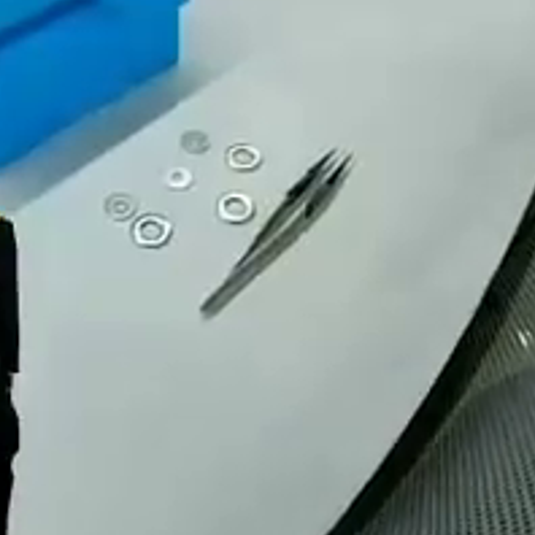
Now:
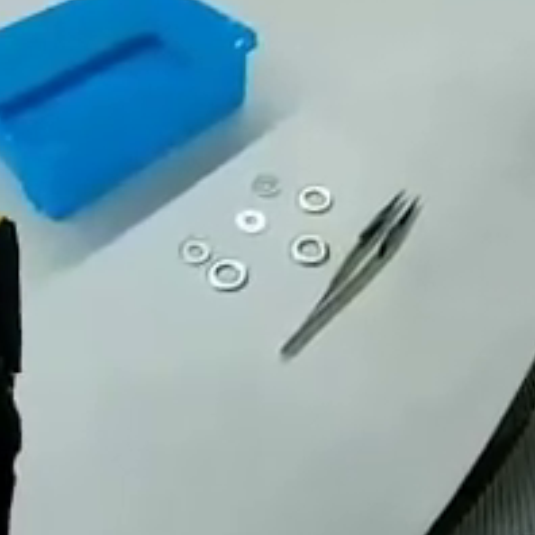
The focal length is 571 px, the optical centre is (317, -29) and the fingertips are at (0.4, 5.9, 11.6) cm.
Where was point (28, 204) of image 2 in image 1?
out of view
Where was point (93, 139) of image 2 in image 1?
[26, 94]
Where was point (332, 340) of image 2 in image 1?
[254, 299]
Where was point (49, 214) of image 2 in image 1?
out of view
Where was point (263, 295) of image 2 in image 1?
[186, 253]
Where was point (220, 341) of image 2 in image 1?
[142, 300]
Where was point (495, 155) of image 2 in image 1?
[434, 119]
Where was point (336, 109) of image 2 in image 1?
[274, 69]
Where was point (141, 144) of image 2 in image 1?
[72, 100]
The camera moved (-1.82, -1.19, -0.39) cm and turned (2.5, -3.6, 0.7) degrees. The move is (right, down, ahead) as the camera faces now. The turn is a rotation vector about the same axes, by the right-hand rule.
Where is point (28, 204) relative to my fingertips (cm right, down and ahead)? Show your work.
In image 1: out of view, so can't triangulate
Estimated depth ≈ 26.7 cm
Right of the camera ≈ -15.9 cm
Down from the camera ≈ 12.8 cm
From the fingertips = (right, down, depth) - fingertips = (-15.9, 12.8, 26.7) - (0.4, 5.9, 11.6) = (-16.3, 6.9, 15.1) cm
Is that point where the fingertips would close? no
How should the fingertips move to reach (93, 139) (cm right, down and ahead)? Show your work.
In image 1: (26, 94)
Lens distortion: too large to triangulate
Estimated depth ≈ 26.2 cm
Right of the camera ≈ -11.2 cm
Down from the camera ≈ 8.4 cm
From the fingertips = (right, down, depth) - fingertips = (-11.2, 8.4, 26.2) - (0.4, 5.9, 11.6) = (-11.6, 2.5, 14.6) cm
Is that point where the fingertips would close? no
